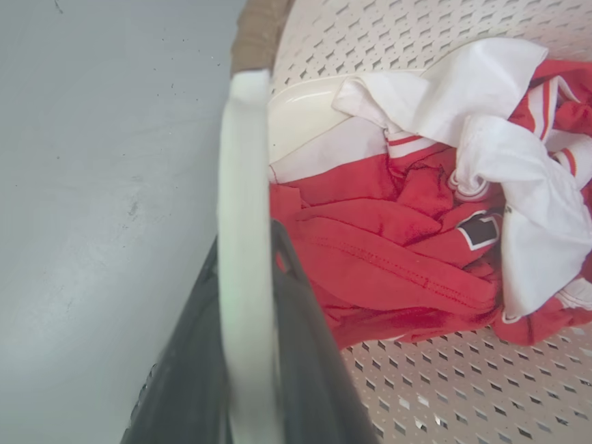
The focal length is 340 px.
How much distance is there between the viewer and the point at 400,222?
0.221m

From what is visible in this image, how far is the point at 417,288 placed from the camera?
0.210 metres

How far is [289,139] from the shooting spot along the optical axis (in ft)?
0.772

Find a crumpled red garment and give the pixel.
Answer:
[371,261]

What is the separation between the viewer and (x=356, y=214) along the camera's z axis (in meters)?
0.222

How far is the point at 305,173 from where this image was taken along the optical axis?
0.237m

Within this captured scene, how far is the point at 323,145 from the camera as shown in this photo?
23.8cm

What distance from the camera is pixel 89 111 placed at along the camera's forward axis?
0.303 m
